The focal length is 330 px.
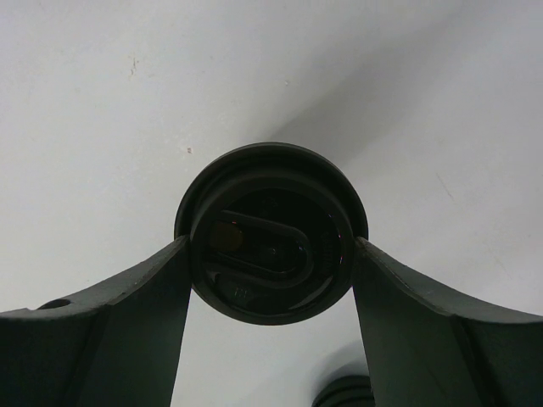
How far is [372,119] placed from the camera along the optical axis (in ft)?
0.800

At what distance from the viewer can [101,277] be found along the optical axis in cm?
27.7

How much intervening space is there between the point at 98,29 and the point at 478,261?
1.119 feet

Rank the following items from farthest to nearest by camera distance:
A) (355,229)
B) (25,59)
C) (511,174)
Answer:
1. (511,174)
2. (25,59)
3. (355,229)

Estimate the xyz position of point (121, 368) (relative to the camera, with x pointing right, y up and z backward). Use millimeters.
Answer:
(-36, -38, -77)

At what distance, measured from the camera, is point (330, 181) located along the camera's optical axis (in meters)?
0.145

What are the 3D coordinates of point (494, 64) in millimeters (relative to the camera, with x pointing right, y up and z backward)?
(156, 101, -234)

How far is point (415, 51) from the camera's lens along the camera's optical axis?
231 mm

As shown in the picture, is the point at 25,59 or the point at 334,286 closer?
the point at 334,286

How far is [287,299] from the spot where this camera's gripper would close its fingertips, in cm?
2.7

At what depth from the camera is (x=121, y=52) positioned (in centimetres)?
22.9

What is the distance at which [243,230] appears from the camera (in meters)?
0.143

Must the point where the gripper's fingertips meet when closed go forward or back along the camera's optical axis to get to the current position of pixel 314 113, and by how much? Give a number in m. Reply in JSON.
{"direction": "forward", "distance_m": 0.093}

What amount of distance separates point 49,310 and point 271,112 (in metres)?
0.201

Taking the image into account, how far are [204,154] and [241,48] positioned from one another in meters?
0.080

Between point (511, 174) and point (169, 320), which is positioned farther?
point (511, 174)

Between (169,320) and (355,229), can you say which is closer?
(169,320)

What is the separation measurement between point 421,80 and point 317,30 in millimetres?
83

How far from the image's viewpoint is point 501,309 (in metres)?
0.073

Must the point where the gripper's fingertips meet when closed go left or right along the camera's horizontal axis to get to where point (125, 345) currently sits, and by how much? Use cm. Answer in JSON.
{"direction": "left", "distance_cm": 3.5}

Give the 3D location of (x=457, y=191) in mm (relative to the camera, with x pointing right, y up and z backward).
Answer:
(144, 11, -260)

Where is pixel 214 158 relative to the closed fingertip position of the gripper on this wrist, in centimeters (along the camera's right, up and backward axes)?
(-4.5, 5.3, -10.1)

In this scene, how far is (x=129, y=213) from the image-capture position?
262 millimetres

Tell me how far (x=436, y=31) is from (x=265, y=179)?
0.609ft

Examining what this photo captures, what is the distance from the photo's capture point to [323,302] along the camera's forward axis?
0.153 meters

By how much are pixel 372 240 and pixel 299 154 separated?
15.3 cm

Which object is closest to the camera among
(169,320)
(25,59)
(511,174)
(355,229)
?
(169,320)
